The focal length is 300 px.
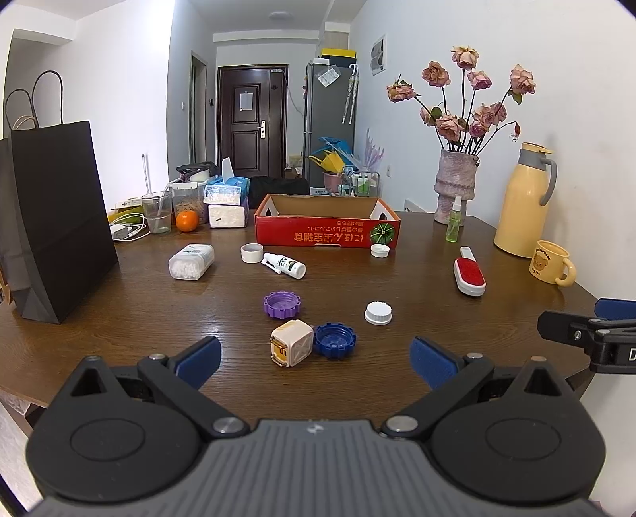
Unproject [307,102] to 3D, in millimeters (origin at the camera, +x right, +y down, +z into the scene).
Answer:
(-106, -1806, 2943)

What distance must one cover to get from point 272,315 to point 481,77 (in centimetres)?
72.7

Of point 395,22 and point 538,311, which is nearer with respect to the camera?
point 538,311

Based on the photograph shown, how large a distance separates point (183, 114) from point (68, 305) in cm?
330.3

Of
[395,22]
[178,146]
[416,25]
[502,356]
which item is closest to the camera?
[502,356]

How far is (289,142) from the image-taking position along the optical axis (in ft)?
15.217

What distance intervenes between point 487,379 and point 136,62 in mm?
3370

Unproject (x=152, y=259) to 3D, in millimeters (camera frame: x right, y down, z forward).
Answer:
(-362, -13, 584)

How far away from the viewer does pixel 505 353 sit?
0.352 metres

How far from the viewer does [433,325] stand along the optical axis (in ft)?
1.373

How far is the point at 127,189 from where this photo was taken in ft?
8.490

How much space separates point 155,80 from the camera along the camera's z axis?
7.106 ft

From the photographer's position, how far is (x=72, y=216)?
0.397 meters

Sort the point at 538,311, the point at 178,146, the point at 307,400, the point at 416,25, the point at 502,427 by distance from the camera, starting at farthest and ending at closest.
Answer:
the point at 178,146
the point at 416,25
the point at 538,311
the point at 307,400
the point at 502,427

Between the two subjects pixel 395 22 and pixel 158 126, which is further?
pixel 158 126

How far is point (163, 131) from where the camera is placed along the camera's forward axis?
7.931ft

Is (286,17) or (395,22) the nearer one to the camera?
(395,22)

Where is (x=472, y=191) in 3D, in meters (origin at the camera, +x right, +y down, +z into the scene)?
(0.486, -0.230, 0.822)

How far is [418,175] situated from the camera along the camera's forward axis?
1.667 metres

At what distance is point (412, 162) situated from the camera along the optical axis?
1.724 metres

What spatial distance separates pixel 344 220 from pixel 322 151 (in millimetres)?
2577

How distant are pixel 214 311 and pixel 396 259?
1.276 ft

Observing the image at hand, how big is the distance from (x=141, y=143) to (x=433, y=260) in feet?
9.654
